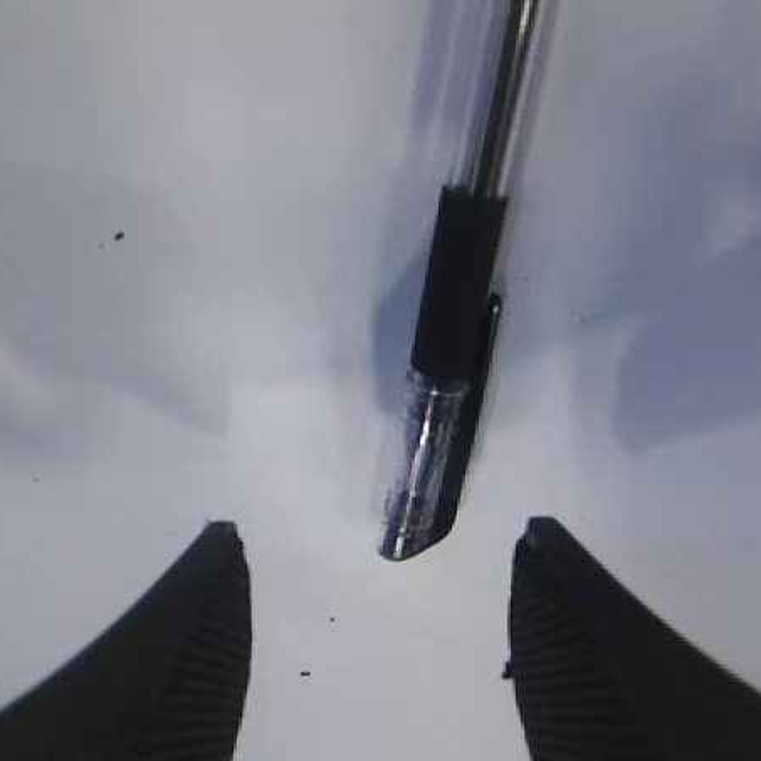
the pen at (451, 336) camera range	13.1 cm.
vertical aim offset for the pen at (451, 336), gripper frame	2.4 cm up.
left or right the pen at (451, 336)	Right.
